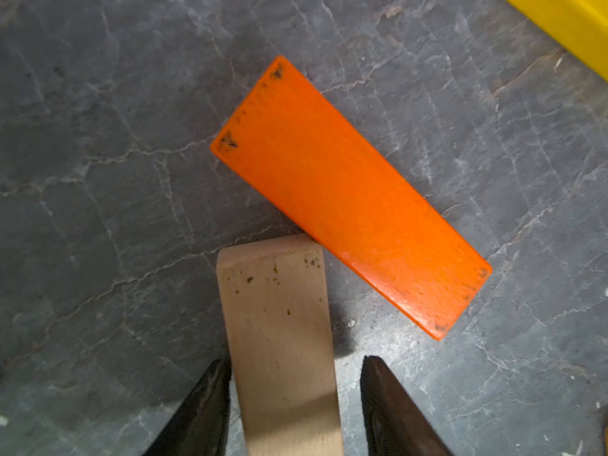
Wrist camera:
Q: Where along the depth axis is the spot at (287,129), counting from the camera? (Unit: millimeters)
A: ~70mm
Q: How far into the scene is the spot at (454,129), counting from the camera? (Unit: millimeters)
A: ~96mm
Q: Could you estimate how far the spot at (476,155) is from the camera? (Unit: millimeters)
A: ~100mm
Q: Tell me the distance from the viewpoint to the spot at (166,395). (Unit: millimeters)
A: ~90mm
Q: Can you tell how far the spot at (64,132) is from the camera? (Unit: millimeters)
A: ~71mm
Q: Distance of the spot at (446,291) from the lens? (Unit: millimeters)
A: ~90mm
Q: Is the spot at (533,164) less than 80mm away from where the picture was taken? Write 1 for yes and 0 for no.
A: 0
